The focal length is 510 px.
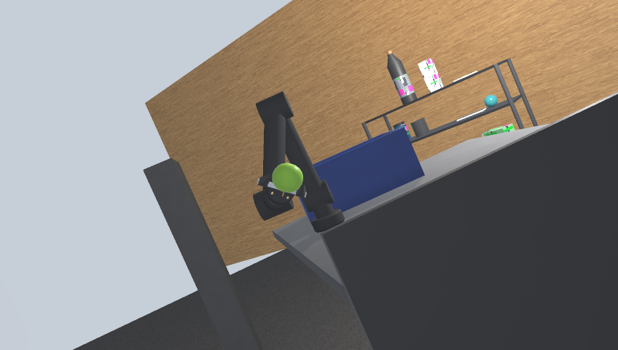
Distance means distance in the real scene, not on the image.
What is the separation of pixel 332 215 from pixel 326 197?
0.054m

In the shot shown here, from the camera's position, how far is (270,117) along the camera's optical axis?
51.26 inches

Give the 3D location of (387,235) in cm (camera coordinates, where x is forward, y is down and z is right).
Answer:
(74.4, 9.0, 11.5)

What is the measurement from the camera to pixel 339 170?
5.312 ft

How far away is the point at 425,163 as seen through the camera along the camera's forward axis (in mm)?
1912

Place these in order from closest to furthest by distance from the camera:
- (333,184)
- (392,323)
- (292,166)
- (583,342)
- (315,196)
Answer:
(392,323)
(583,342)
(292,166)
(315,196)
(333,184)

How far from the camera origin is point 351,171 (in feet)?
5.320

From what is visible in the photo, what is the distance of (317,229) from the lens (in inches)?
56.56

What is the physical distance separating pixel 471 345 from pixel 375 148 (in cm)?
92.9

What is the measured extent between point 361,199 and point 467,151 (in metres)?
0.435

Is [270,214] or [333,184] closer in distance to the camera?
[270,214]

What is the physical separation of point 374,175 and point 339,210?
0.238 metres

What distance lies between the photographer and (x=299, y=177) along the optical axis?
96.3 cm

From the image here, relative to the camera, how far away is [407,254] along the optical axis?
2.456 ft

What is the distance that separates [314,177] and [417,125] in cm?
161.6

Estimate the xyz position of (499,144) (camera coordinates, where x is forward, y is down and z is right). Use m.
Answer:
(1.603, -0.098, 0.604)

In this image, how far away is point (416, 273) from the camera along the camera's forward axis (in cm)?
75.0

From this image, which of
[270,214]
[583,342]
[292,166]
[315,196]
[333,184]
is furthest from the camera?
[333,184]

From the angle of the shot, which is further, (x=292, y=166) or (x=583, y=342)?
(x=292, y=166)

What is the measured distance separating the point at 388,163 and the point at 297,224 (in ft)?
1.331

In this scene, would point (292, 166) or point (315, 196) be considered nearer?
point (292, 166)

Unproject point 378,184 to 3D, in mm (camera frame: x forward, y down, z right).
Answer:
(1628, 29, 224)

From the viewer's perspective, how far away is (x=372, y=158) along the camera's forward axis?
1.625m
